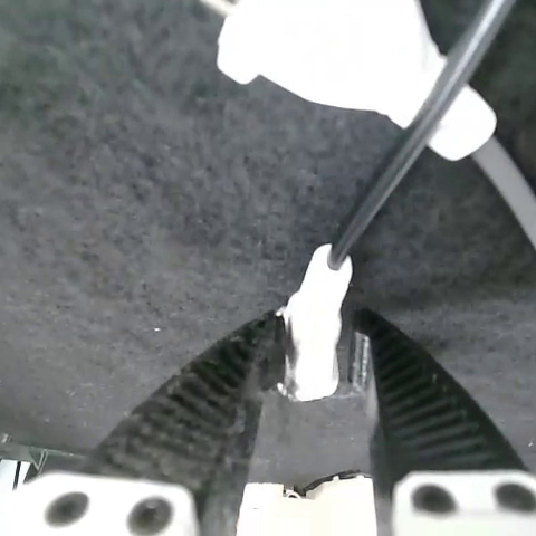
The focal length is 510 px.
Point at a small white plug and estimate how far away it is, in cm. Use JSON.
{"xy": [312, 307], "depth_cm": 11.5}
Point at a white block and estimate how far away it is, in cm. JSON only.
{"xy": [328, 50], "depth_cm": 6.9}
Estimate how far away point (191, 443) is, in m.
0.087
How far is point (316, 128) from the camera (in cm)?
8.8
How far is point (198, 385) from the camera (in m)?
0.101
